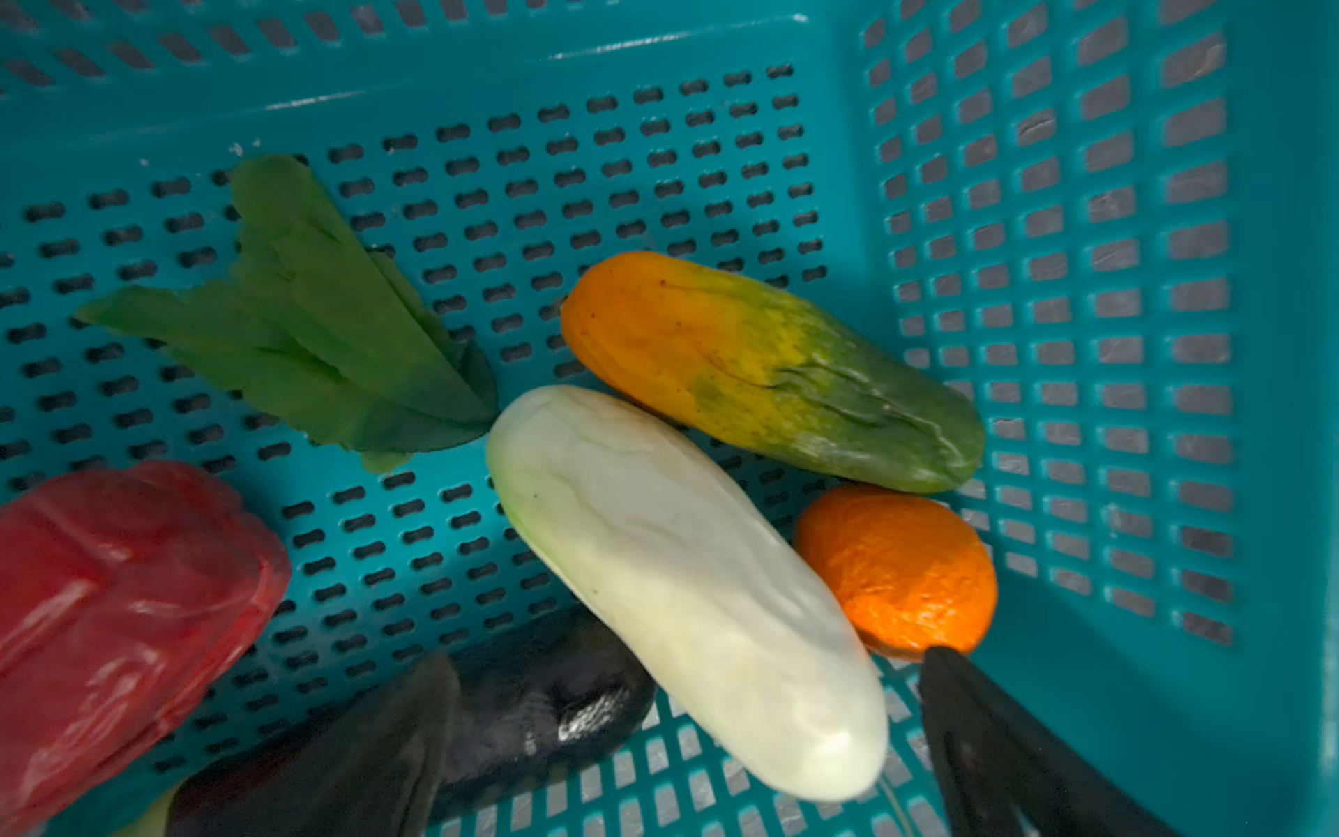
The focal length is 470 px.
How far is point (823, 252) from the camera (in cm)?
16.7
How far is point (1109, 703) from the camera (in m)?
0.132
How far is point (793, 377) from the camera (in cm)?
12.1
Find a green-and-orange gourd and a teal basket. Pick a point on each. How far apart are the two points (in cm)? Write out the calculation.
Green-and-orange gourd: pixel (732, 356), depth ≈ 11.7 cm
Teal basket: pixel (1034, 184), depth ≈ 12.0 cm
Gap in the image plane ≈ 8.8 cm
Depth gap = 12.0 - 11.7 = 0.3 cm
Total distance = sqrt(gap in the image plane^2 + depth gap^2) = sqrt(8.8^2 + 0.3^2) = 8.8 cm
